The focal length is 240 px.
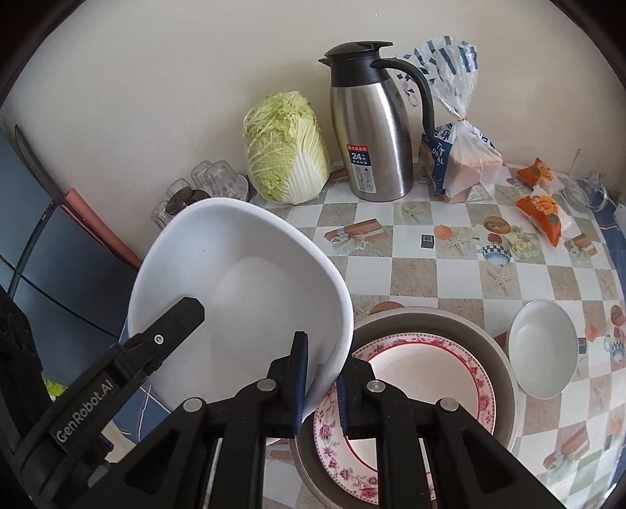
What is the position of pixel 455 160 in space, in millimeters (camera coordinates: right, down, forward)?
(202, -169, 281)

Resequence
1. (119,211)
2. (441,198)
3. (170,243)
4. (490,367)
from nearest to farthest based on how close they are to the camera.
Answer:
(170,243)
(490,367)
(441,198)
(119,211)

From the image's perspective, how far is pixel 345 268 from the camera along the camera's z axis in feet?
1.174

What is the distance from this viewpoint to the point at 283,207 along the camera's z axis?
0.479 metres

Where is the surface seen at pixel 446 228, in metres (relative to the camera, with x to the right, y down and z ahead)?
(0.203, -0.076, 0.336)

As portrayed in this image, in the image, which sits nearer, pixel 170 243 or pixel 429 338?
pixel 170 243

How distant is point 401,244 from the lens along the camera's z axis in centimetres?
34.7

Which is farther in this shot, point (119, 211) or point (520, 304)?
point (119, 211)

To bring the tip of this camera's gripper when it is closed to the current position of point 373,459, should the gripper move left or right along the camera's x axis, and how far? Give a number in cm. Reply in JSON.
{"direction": "right", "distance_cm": 5.5}

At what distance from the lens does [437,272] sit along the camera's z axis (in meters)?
0.309

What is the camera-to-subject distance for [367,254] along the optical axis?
0.358 m

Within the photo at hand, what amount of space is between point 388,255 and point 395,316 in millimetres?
128

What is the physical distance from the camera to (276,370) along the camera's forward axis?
8.7cm

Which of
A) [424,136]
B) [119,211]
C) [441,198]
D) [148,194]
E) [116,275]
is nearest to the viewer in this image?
[424,136]

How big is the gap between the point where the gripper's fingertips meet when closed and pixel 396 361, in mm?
100

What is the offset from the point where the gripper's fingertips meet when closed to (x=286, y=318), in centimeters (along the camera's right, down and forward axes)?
(-1.8, -1.3, 0.0)

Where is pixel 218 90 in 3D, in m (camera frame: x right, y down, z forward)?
(-0.219, -0.411, 0.380)

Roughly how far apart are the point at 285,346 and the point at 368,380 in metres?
0.064

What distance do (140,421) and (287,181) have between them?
21.33 inches

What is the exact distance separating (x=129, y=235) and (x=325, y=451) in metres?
1.417

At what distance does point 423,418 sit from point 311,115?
1.307 ft

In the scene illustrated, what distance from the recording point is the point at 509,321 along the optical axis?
0.782 feet

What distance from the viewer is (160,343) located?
0.096 m

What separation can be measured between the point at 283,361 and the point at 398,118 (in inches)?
14.31

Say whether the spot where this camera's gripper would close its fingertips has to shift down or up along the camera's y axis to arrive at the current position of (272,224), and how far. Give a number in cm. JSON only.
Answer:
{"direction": "up", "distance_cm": 5.8}

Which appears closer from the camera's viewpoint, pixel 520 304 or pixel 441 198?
pixel 520 304

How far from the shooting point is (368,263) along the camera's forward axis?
0.350 metres
